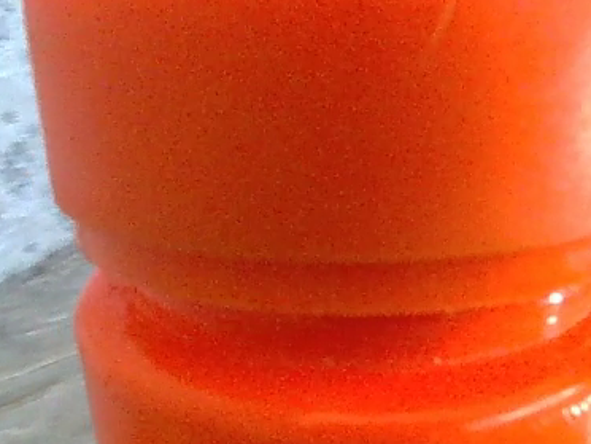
Q: At what distance from the camera does the spot at pixel [475, 276] appear? I need it in centimeters. Reply in plain English.
A: The estimated depth of the spot at pixel [475, 276] from the camera is 4.4cm.
Q: In this photo, does the spot at pixel [310, 201] lie less than 2cm from the point the shot was taken from? Reply YES or NO.
A: NO
Q: Estimate the camera's range to the spot at pixel [78, 428]. I need it in centimeters. Reply in plain English.
A: Relative to the camera, the spot at pixel [78, 428] sits at a depth of 44.9cm.
Q: Is the spot at pixel [59, 53] nearer than 9.7cm to the camera or not? Reply YES or NO.
A: YES
Q: Tell me: the spot at pixel [7, 183] or the spot at pixel [415, 274], which is nearer the camera? Reply in plain English.
A: Of the spot at pixel [7, 183] and the spot at pixel [415, 274], the lower depth value goes to the spot at pixel [415, 274].
Q: Need depth of the spot at pixel [59, 215] from the camera. I need it in centimeters. Reply in plain English.
A: The image puts the spot at pixel [59, 215] at a depth of 65.1cm.
